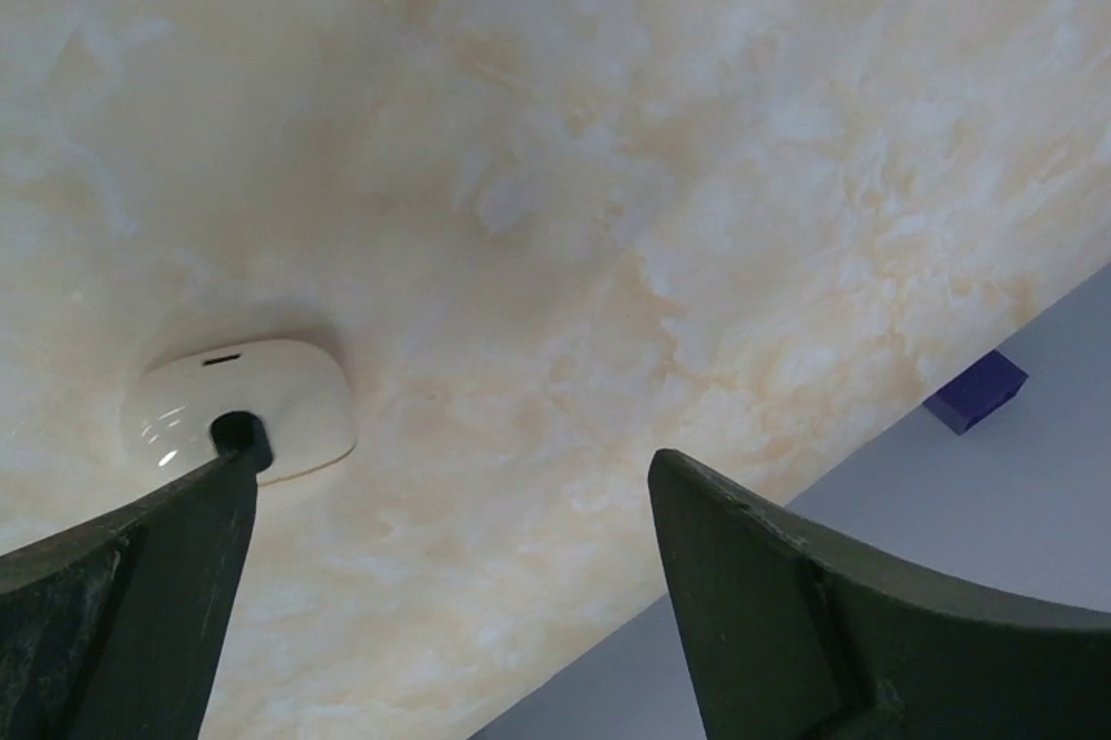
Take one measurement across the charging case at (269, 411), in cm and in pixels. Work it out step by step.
Physical size ≈ 5.8 cm
Edges: (122, 430), (354, 401)
Apparent size = √((354 − 122)² + (430 − 401)²) = 234 px
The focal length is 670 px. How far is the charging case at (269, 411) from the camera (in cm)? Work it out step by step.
Depth = focal length × physical size / apparent size = 670 × 5.8 / 234 = 16.6 cm
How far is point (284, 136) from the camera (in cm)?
14.0
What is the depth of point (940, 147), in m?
0.200
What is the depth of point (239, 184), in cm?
14.3
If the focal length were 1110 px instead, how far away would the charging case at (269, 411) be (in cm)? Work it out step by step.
Depth = focal length × physical size / apparent size = 1110 × 5.8 / 234 = 27.5 cm
